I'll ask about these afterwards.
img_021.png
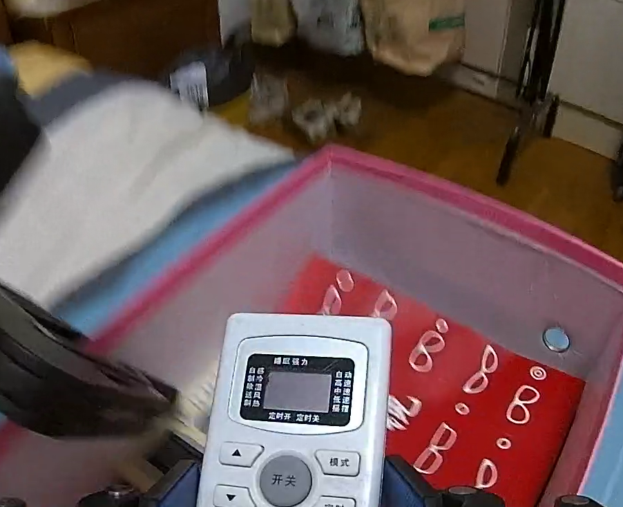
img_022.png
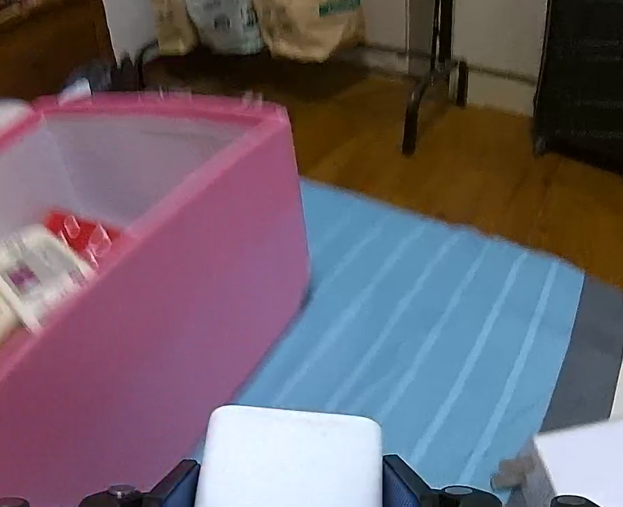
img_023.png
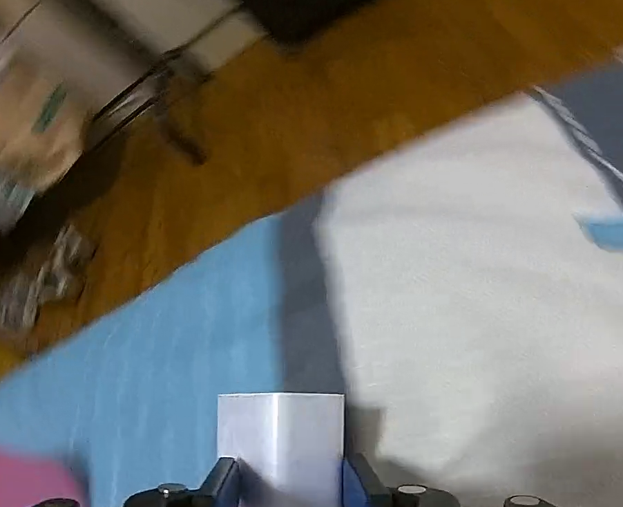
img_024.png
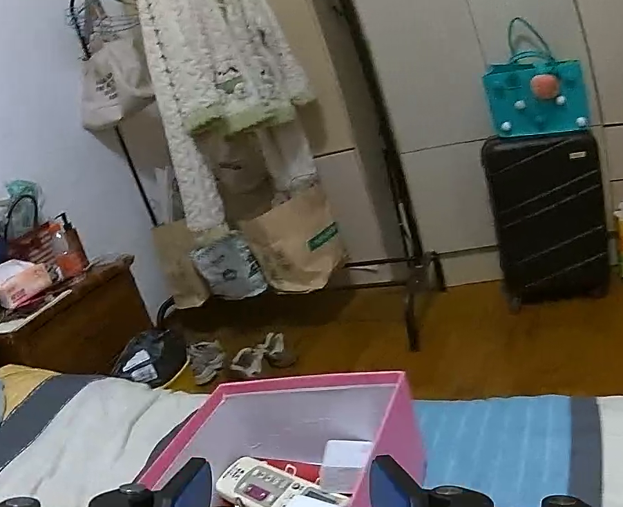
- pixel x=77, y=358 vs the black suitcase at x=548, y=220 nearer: pixel x=77, y=358
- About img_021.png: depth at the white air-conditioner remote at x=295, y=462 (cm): 11
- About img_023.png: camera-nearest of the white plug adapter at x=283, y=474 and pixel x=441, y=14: white plug adapter at x=283, y=474
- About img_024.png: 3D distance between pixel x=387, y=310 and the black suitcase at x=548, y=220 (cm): 63
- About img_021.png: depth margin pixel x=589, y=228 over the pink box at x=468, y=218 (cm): 85
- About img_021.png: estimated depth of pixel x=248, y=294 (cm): 31
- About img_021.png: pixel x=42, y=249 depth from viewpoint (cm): 41
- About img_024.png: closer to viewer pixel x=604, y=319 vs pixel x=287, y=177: pixel x=604, y=319
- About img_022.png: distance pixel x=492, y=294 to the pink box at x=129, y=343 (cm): 22
